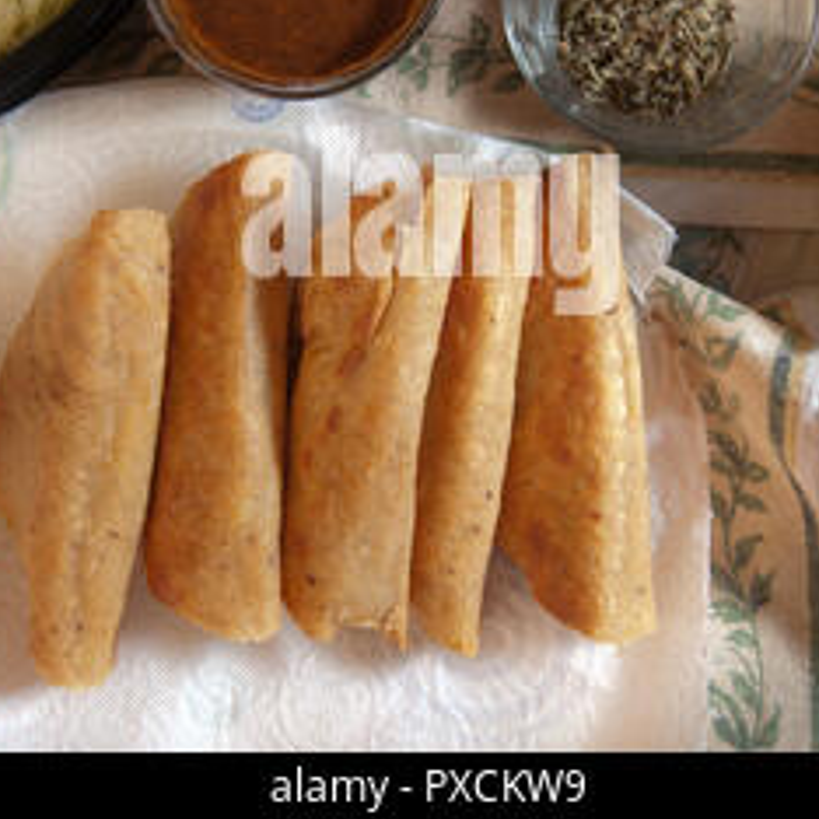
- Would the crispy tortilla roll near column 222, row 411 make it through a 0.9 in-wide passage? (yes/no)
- no
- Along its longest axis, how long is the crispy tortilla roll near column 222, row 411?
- 5.3 in
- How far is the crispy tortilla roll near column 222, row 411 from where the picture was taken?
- 17.0 in
